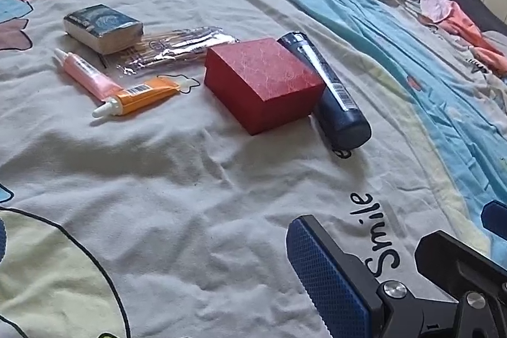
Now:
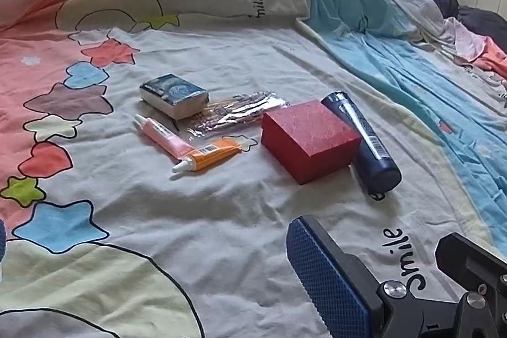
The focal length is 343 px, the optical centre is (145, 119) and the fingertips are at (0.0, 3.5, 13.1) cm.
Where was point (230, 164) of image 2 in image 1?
[165, 107]
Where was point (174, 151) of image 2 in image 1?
[97, 91]
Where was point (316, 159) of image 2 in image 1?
[271, 105]
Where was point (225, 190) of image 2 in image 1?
[158, 140]
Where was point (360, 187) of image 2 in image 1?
[322, 141]
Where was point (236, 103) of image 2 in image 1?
[176, 38]
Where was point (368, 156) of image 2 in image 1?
[332, 106]
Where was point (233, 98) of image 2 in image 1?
[173, 32]
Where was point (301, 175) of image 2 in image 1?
[252, 124]
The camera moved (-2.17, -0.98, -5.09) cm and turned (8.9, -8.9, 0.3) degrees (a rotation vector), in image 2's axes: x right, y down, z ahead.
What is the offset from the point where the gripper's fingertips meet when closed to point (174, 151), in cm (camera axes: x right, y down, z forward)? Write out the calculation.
In image 1: (97, 91)
Lens distortion: small
Without the rotation = (97, 91) rotated by (-8.9, 8.9, -0.3) degrees = (151, 145)
Parallax in x = 151 − 174 = -23 px
Pixels from centre = 151 − 145 = 6 px
Depth = (focal length × move right − pixels from centre × move ahead) ÷ parallax = (343 × (-2.17) − 6 × (-5.09)) ÷ (-23) = (-744.31 − (-30.54)) ÷ (-23) = -713.77 ÷ (-23) = 31.0 cm
Right of the camera = (x − centre x) × depth ÷ focal length = (174 − 145) × 31.0 ÷ 343 = 2.6 cm
Down from the camera = (y − centre y) × depth ÷ focal length = (151 − 119) × 31.0 ÷ 343 = 2.9 cm
From the fingertips = (right, down, depth) − fingertips = (2.6, 2.9, 31.0) − (0.0, 3.5, 13.1) = (2.6, -0.6, 17.9) cm
Would closing now pinch that exact spot? no
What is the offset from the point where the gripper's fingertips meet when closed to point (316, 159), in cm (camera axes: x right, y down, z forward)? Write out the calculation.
In image 1: (271, 105)
Lens distortion: too large to triangulate
Depth ≈ 25.8 cm
Right of the camera ≈ 14.2 cm
Down from the camera ≈ 3.3 cm
From the fingertips = (right, down, depth) − fingertips = (14.2, 3.3, 25.8) − (0.0, 3.5, 13.1) = (14.2, -0.2, 12.7) cm
Would closing now pinch that exact spot? no
